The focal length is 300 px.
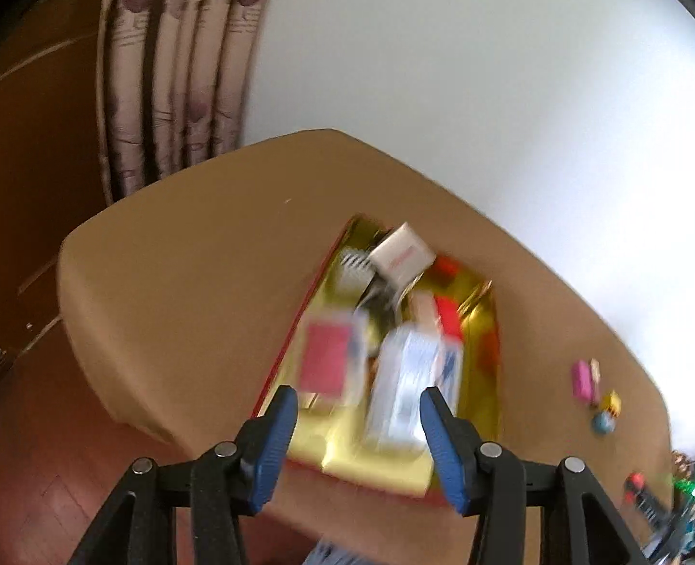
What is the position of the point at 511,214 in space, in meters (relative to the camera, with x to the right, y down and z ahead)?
(0.343, -0.150, 0.545)

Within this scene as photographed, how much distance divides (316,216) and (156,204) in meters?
0.222

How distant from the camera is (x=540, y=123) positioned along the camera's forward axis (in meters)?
0.407

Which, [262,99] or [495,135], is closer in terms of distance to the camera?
[495,135]

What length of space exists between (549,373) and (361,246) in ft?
1.039

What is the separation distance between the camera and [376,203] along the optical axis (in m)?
0.453

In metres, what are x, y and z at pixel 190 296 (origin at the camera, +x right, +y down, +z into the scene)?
(-0.153, 0.011, 0.260)

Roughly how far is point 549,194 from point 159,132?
91.1 cm

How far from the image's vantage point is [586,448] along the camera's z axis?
264 mm

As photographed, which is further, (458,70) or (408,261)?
(458,70)

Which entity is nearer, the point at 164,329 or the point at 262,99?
the point at 164,329

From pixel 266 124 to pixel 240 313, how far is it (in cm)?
69.8

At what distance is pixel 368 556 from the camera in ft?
0.506

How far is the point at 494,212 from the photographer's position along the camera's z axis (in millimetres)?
565

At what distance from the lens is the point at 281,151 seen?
0.487 metres

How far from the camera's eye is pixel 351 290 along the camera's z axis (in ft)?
0.957

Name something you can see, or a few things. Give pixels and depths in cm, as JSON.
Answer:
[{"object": "tin", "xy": [487, 393], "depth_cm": 25.4}]

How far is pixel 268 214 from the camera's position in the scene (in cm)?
36.4
